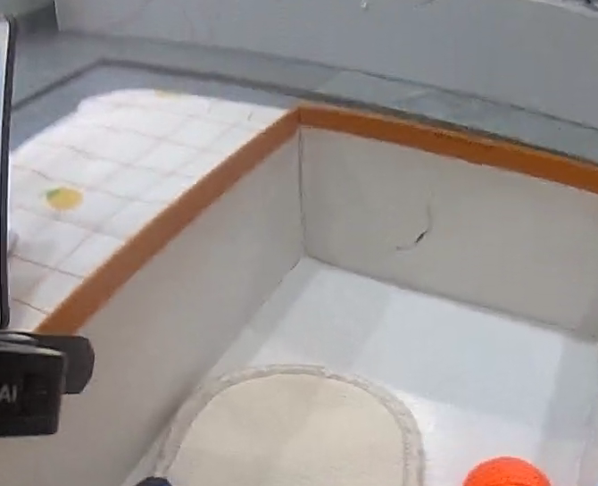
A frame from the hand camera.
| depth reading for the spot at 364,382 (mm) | 351 |
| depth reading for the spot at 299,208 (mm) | 431 |
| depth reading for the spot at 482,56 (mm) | 1638 |
